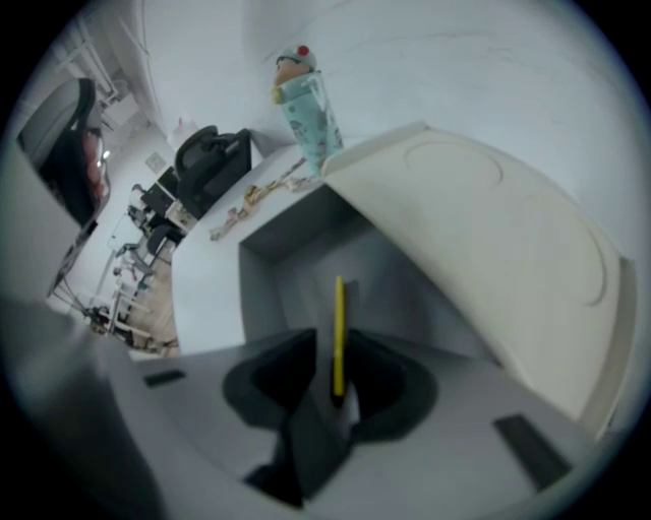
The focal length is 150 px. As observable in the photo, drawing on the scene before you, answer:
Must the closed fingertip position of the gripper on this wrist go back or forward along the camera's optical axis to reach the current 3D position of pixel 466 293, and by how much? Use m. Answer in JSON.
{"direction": "back", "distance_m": 0.054}

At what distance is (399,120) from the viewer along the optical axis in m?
0.247

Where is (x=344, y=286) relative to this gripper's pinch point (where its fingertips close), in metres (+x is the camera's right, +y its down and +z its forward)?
(0.021, -0.024, 0.028)

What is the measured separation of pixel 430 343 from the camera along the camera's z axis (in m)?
0.086

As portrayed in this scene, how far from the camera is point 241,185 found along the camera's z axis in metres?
0.456

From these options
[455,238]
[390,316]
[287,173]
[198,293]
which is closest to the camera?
[455,238]

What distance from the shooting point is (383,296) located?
118mm

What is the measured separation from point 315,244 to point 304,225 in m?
0.026

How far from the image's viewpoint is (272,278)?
6.22 inches

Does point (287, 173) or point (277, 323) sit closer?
point (277, 323)

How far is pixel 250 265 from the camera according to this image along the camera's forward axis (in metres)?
0.136

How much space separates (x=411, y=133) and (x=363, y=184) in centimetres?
9.3

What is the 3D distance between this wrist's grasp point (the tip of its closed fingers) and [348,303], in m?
0.033

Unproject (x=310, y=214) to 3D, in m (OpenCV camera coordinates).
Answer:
(-0.018, -0.040, 0.151)

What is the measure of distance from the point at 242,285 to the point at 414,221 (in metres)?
0.128

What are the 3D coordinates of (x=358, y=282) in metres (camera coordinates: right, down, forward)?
(0.027, 0.025, 0.132)

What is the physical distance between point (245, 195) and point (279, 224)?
24.5 centimetres

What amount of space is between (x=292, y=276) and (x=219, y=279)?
15.4 centimetres

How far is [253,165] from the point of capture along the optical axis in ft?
2.784

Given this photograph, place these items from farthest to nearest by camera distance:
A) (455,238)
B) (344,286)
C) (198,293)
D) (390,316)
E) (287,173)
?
1. (287,173)
2. (198,293)
3. (344,286)
4. (390,316)
5. (455,238)

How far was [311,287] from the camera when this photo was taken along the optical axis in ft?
0.473

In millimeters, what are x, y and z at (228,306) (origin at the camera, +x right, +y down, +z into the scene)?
(-136, 70, 180)

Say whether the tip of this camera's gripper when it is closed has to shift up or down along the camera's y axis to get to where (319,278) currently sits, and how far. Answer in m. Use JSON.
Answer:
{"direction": "up", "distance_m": 0.029}

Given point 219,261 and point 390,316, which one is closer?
point 390,316

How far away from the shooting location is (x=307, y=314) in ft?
0.430

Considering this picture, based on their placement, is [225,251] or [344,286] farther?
[225,251]

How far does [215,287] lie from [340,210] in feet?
0.740
